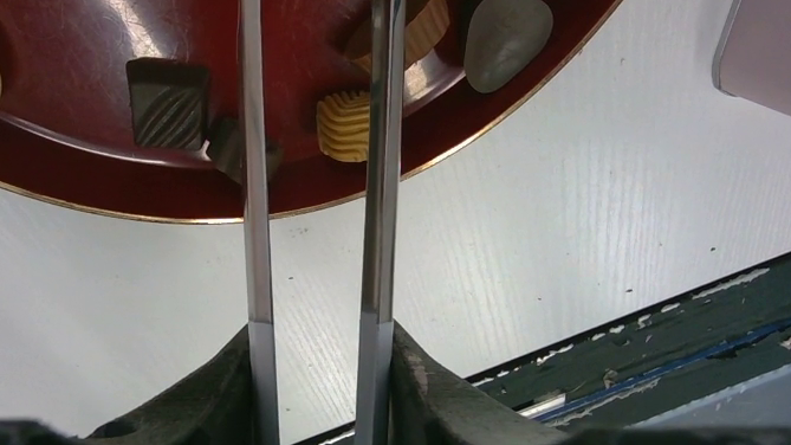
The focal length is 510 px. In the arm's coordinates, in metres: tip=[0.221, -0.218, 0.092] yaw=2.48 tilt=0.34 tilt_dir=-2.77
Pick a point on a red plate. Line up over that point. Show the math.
Red plate: pixel (69, 24)
Where the gripper would land: (289, 195)
Gap right in the image ≈ -0.068 m
Gap up in the image ≈ 0.071 m
Image right, in the arm's axes = (cos(yaw), sin(yaw)) = (cos(2.48), sin(2.48)) = (-0.789, 0.614)
Image up, in the arm's axes = (-sin(yaw), cos(yaw)) = (-0.614, -0.789)
Move = gap right × image right + gap up × image up = -0.068 × (-0.789, 0.614) + 0.071 × (-0.614, -0.789) = (0.010, -0.098) m
New position = tip + move = (0.221, -0.218) + (0.010, -0.098) = (0.231, -0.316) m
Length of the move = √(0.010² + (-0.098)²) = 0.099 m
Lined up to begin with (within 0.02 m)? 0.099 ≥ 0.02, so no
